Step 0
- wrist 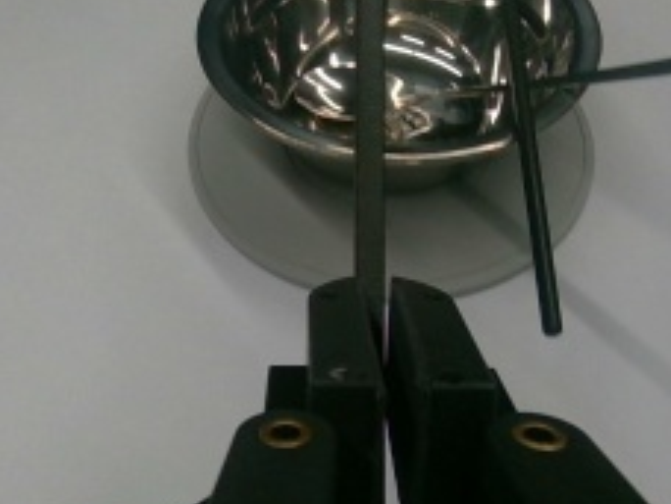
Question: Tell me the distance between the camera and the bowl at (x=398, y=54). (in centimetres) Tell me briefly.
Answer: 27.5 cm, roughly.

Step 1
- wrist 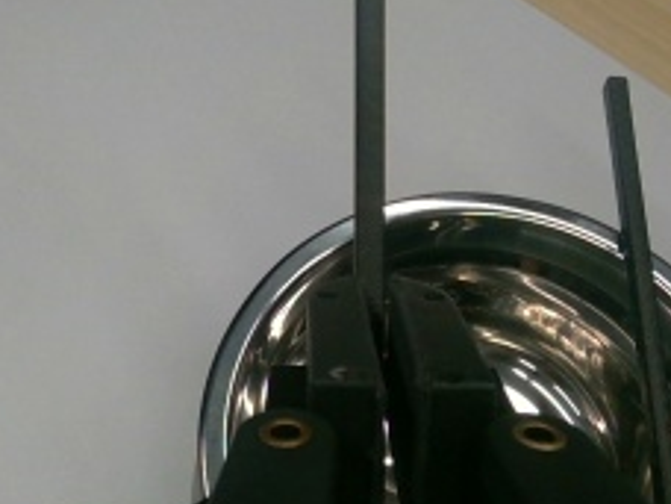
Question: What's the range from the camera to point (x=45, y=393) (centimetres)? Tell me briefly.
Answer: Around 21.3 cm.

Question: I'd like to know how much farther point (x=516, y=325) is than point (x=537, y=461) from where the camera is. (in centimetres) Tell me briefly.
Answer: Just about 13.2 cm.

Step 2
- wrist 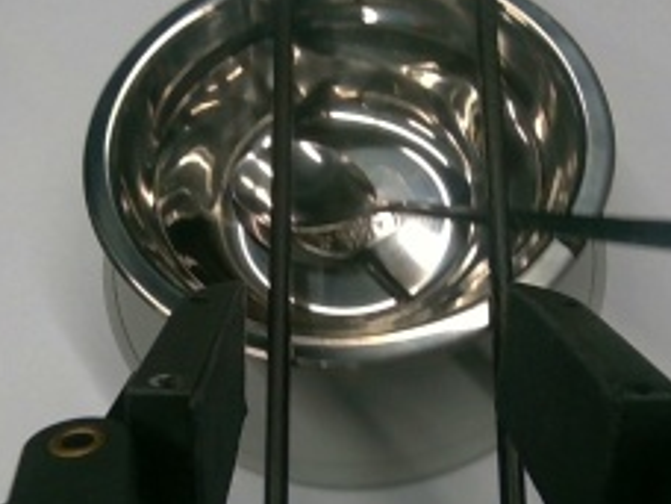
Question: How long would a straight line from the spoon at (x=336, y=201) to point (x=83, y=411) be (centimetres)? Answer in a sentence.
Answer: They're about 10.1 cm apart.

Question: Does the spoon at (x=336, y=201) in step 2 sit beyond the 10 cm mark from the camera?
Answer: Yes.

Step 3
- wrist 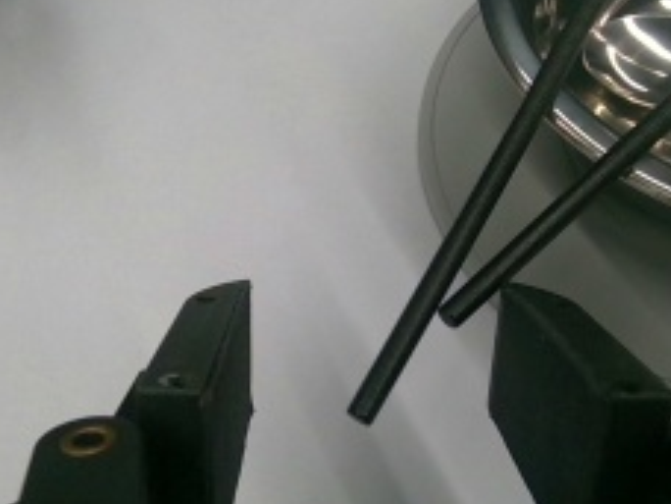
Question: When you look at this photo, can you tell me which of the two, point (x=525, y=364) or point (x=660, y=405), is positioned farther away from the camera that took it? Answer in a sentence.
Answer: Point (x=525, y=364) lies farther out.

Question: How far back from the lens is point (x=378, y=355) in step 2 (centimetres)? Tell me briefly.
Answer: Somewhere near 14.1 cm.

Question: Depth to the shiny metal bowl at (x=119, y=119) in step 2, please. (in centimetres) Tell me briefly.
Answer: Approximately 17.7 cm.

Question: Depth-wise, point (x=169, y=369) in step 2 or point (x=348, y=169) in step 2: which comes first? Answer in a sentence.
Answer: Point (x=169, y=369) in step 2 is nearer.

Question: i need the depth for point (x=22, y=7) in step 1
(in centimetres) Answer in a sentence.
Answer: That's 33.3 cm.

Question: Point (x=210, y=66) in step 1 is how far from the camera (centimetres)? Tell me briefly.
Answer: Roughly 30.4 cm from the viewpoint.

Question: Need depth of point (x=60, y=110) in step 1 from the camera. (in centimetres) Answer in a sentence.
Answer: It's roughly 28.9 cm from the lens.

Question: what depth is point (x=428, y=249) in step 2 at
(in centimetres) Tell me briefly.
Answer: About 19.9 cm from the camera.

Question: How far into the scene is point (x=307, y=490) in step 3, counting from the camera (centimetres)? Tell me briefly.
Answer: Somewhere near 14.6 cm.

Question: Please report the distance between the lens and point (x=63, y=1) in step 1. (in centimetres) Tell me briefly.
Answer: Close to 33.5 cm.

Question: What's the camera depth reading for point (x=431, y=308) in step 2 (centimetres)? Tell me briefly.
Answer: 17.6 cm, roughly.

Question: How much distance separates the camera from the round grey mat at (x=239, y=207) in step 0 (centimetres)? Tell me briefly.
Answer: Approximately 23.8 cm.

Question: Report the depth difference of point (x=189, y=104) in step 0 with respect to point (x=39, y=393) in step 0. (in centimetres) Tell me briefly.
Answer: Around 7.9 cm deeper.

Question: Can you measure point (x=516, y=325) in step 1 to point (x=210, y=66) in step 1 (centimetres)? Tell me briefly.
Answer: Just about 19.1 cm.

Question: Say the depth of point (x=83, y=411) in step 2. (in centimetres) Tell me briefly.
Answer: Around 18.7 cm.

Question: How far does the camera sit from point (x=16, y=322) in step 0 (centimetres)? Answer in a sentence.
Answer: That's 21.4 cm.

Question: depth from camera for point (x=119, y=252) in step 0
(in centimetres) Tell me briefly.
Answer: 23.1 cm or so.

